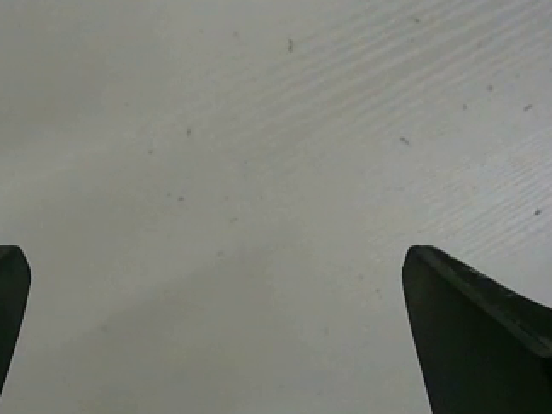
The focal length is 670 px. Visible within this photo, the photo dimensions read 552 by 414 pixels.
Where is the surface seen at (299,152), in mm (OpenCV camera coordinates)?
(10, -23, 284)

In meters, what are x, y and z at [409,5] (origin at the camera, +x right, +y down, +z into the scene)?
(0.055, -0.083, 0.276)

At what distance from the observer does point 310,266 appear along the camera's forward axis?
29.7cm

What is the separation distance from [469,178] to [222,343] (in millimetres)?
132

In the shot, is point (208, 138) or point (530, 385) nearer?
point (530, 385)

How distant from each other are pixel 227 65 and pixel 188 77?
0.055ft

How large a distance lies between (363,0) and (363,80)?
0.107ft

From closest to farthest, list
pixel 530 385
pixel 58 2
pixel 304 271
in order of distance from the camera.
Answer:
1. pixel 530 385
2. pixel 58 2
3. pixel 304 271

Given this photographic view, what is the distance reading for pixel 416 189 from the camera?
0.30 metres

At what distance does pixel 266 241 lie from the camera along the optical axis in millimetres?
292

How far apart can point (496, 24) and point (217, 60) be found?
119 millimetres

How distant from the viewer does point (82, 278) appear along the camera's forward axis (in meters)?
0.28

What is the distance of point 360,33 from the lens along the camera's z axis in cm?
27.6

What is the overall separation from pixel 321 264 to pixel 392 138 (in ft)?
0.21

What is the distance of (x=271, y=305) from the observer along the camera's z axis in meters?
0.30

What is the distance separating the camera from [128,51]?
0.860 ft

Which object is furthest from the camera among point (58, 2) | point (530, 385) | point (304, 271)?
point (304, 271)

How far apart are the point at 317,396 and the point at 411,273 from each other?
181 mm

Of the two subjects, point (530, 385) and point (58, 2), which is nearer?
point (530, 385)

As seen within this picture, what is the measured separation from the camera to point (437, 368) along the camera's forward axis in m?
0.13

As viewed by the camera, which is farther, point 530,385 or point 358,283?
point 358,283

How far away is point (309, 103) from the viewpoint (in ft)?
0.92

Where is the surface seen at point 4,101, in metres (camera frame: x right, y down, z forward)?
(-0.109, -0.042, 0.258)
